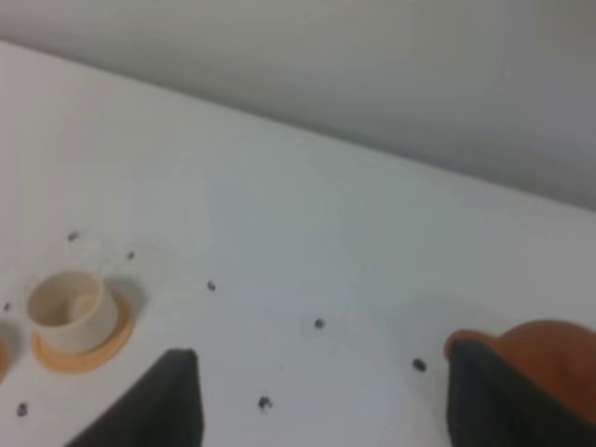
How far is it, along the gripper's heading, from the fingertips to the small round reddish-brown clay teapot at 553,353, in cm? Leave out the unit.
17.4
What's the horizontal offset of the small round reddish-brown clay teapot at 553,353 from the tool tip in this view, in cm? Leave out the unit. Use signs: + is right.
15.0
